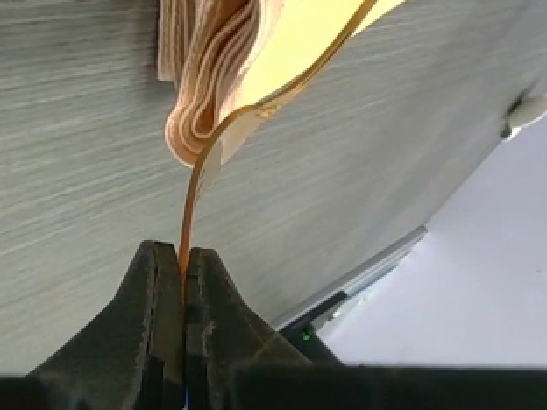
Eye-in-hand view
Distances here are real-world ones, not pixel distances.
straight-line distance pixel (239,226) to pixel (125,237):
9.9 cm.
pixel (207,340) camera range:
8.7 cm.
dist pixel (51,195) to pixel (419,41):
20.4 cm.
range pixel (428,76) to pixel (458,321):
64.7 cm.
